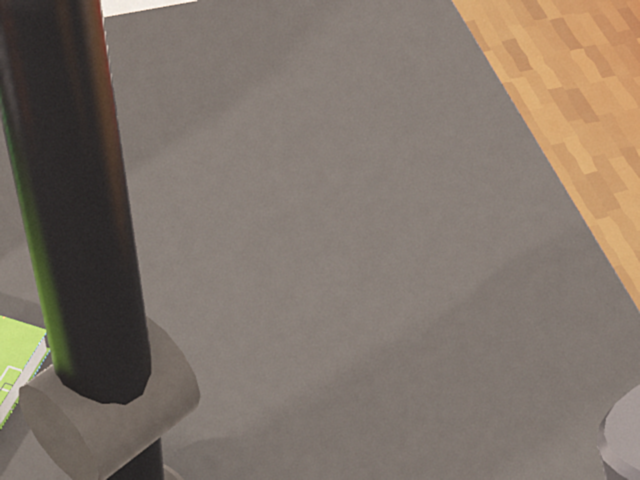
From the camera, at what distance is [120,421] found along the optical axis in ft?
2.11

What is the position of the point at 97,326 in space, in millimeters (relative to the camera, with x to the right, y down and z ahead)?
(-90, 35, 605)

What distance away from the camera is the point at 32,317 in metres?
0.87

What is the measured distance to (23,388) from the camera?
2.143 feet

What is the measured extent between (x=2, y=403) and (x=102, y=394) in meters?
0.19

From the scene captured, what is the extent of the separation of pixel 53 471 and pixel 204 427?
0.276 ft

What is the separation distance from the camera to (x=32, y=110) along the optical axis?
1.722ft

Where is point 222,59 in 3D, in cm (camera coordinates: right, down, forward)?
(-6.7, -12.4, 102.5)

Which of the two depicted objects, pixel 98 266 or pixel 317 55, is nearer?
pixel 98 266

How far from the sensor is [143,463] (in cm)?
68.1

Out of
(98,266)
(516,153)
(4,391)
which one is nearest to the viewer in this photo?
(98,266)

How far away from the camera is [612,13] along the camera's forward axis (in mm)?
2341

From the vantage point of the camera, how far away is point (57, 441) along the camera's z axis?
658 mm

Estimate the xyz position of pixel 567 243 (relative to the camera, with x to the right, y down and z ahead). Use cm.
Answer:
(15.2, 0.2, 91.8)

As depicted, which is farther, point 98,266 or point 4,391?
point 4,391

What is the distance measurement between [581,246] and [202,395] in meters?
0.25

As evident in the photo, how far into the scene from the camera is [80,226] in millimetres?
565

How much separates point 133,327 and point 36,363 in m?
0.24

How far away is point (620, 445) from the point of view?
0.33m

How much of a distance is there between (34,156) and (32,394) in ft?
0.48

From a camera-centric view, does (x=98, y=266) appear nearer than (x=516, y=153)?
Yes

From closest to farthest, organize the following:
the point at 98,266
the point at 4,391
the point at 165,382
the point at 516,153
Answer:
the point at 98,266
the point at 165,382
the point at 4,391
the point at 516,153

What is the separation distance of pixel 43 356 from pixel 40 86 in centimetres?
35.5
